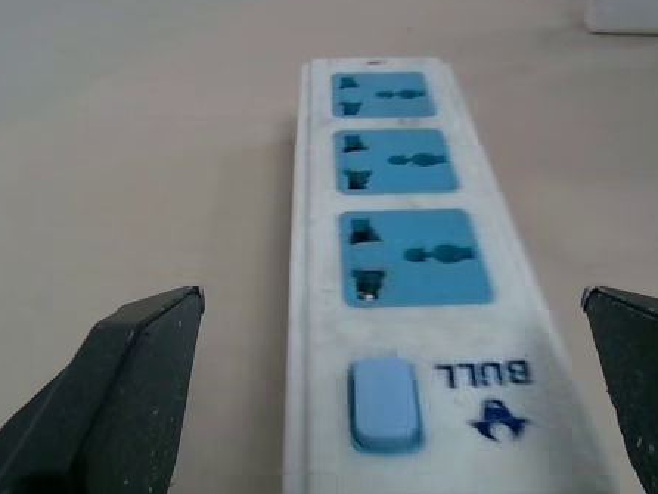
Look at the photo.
Query: Figure out whether pixel 568,71 or pixel 227,171 is nearer the camera. Answer in a sentence.
Result: In the comparison between pixel 227,171 and pixel 568,71, the closer to the camera is pixel 227,171.
Query: Between pixel 101,388 and pixel 599,331, which is at greater depth? Answer in a sentence.
Result: From the camera's viewpoint, the farther of pixel 101,388 and pixel 599,331 is pixel 599,331.
Query: Under 150 millimeters from the camera, pixel 167,474?
Result: Yes
